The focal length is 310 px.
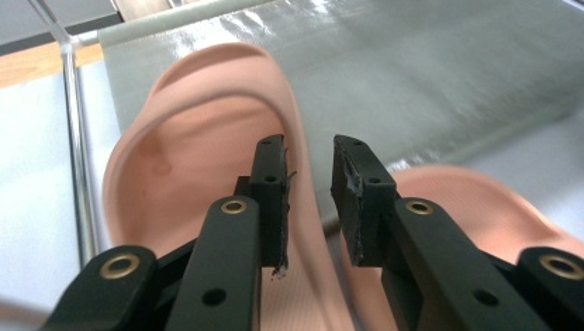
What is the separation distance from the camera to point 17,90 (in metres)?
0.247

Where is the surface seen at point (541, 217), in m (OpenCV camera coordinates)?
(0.109, 0.023, 0.133)

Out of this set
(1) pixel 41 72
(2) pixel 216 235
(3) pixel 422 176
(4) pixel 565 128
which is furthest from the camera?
(1) pixel 41 72

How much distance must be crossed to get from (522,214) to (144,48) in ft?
0.990

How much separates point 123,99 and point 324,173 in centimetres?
17.0

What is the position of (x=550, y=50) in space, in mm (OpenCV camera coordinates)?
(222, -99, 261)

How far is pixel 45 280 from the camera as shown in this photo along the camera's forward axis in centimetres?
16.3

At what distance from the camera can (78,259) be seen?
0.169m

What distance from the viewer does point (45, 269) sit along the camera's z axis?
16.6 cm

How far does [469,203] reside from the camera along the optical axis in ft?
0.478

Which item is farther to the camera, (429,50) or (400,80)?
(429,50)

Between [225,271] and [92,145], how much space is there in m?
0.207

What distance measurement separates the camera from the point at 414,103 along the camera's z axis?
22.9 centimetres

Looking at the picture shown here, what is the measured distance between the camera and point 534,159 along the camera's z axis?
202 mm

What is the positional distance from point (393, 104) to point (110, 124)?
0.694ft

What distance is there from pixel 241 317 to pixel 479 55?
29.4cm

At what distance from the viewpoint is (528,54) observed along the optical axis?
0.849ft

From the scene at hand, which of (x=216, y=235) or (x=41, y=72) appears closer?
(x=216, y=235)

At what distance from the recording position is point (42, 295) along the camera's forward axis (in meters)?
0.159

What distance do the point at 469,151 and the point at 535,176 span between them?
0.139 ft

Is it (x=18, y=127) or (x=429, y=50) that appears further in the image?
(x=429, y=50)

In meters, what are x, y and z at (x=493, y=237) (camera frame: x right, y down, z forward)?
(0.091, 0.033, 0.138)

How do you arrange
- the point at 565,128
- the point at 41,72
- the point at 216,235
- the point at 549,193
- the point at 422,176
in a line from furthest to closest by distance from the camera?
the point at 41,72 > the point at 565,128 > the point at 549,193 > the point at 422,176 > the point at 216,235
